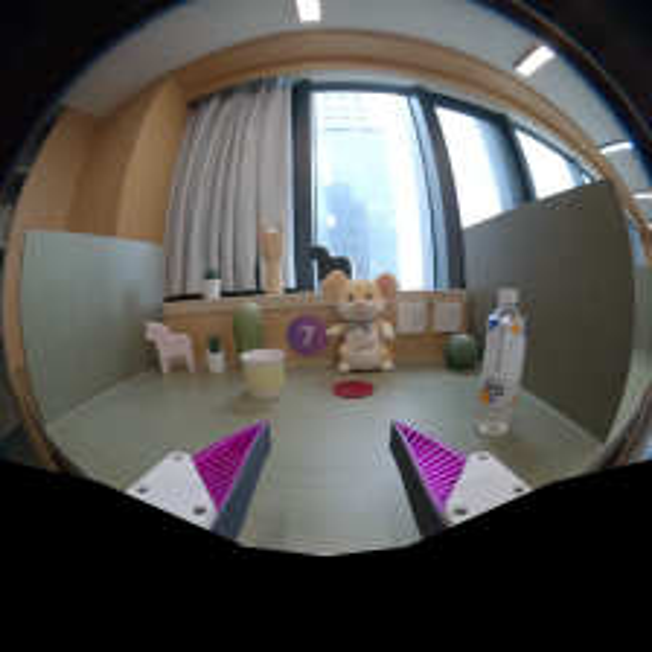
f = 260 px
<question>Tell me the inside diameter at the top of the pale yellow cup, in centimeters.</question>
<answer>9</answer>
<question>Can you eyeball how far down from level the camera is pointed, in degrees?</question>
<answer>9</answer>
